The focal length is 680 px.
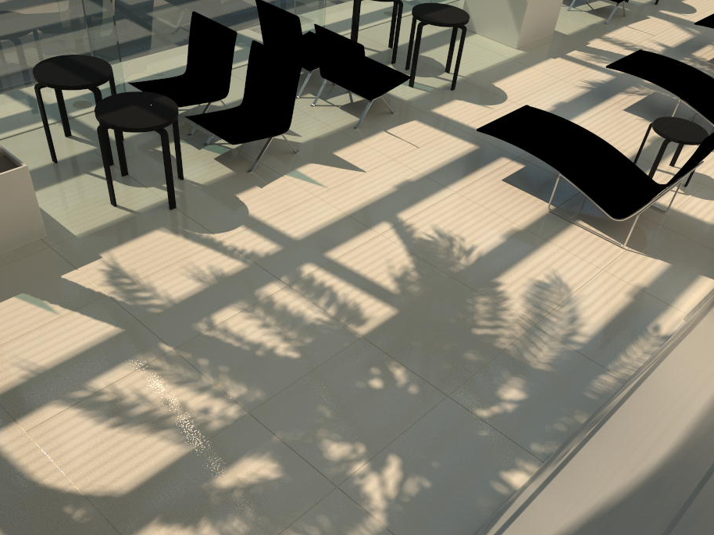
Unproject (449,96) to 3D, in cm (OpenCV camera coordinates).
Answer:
(112, -203, 879)

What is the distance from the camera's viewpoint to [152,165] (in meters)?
6.86

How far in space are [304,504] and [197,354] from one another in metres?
1.48

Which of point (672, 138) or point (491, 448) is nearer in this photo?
point (491, 448)

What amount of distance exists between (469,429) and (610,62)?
7447mm

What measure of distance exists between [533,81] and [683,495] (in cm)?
965

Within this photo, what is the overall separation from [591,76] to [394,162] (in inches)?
153

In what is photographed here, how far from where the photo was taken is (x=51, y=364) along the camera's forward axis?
4627 mm

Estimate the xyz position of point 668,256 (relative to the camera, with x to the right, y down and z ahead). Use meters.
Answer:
(2.86, -0.09, 6.44)

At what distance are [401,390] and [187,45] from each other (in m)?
5.26

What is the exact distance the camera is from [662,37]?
11243 millimetres

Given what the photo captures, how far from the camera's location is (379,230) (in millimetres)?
6325

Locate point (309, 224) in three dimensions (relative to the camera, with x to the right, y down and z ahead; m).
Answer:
(-0.43, -0.37, 6.30)

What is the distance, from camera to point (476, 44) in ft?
33.7

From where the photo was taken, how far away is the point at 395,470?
4170mm

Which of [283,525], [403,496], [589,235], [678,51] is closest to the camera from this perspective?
[283,525]

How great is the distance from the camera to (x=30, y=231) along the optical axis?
5643 millimetres

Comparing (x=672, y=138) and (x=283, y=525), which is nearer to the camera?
(x=283, y=525)

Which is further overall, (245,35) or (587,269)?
(245,35)

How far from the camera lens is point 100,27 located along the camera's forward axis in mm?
7036

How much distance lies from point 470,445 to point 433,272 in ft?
6.17

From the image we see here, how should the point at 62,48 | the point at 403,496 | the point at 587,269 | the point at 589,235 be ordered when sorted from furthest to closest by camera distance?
the point at 62,48
the point at 589,235
the point at 587,269
the point at 403,496

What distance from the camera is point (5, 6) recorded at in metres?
6.54
